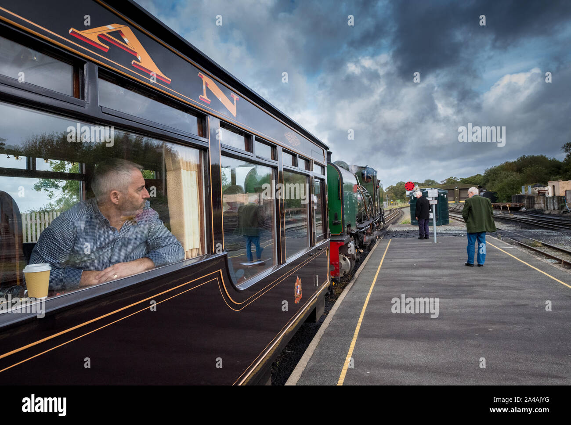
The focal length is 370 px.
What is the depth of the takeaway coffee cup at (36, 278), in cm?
141.9
